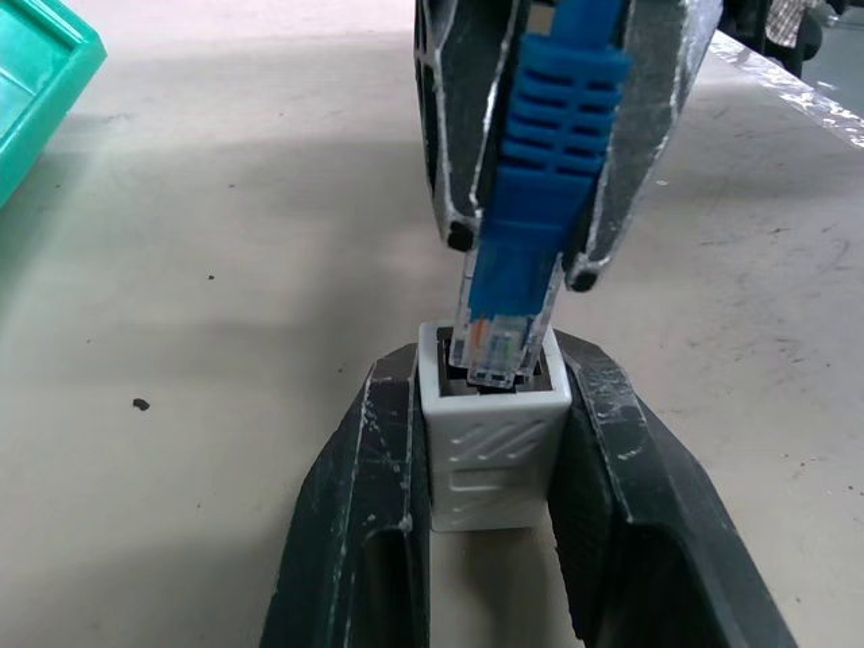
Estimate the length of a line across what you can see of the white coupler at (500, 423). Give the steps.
Real size ≈ 1.9 cm
Edges: (427, 428), (564, 420)
Apparent size = √((564 − 427)² + (428 − 420)²) = 137 px
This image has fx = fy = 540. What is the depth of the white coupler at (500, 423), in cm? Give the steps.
Distance = focal length × real size ÷ apparent size = 540 × 1.9 ÷ 137 = 7.5 cm
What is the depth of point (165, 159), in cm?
16.9
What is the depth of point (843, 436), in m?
0.10
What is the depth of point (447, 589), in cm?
8.0
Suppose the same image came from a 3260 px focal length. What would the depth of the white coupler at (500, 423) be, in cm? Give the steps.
Distance = focal length × real size ÷ apparent size = 3260 × 1.9 ÷ 137 = 45.2 cm
